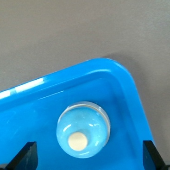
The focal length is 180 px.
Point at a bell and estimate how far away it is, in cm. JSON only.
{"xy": [84, 128], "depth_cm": 18.8}
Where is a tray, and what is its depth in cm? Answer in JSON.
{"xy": [105, 67], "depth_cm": 18.4}
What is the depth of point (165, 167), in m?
0.108
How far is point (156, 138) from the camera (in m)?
0.221
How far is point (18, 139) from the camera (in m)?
0.236
